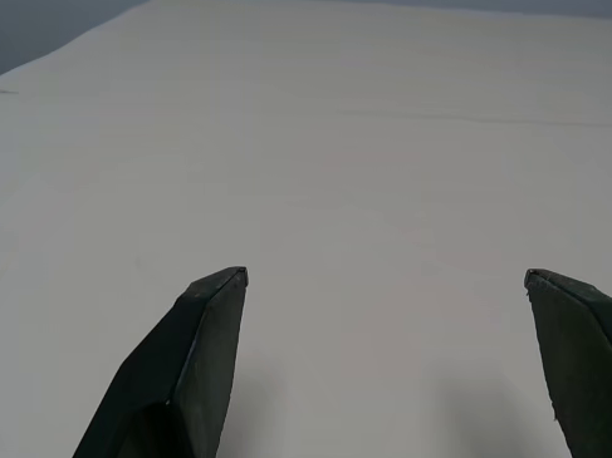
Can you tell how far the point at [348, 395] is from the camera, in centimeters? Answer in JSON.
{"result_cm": 17.5}

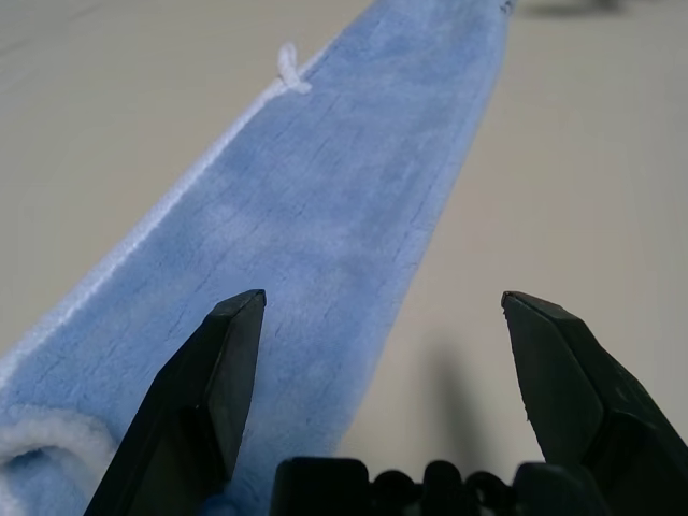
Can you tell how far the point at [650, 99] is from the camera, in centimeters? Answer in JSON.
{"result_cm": 28.2}

